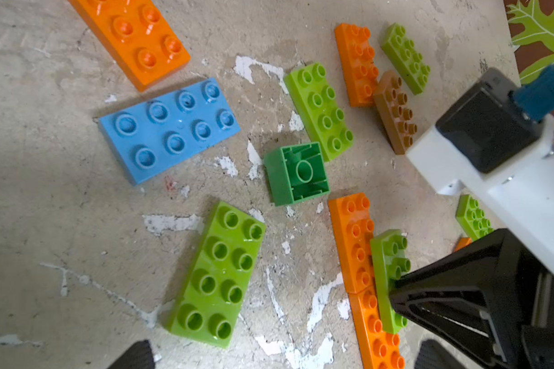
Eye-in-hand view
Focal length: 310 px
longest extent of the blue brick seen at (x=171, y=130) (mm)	62
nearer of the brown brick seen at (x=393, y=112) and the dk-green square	dk-green square
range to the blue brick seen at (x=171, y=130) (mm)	152
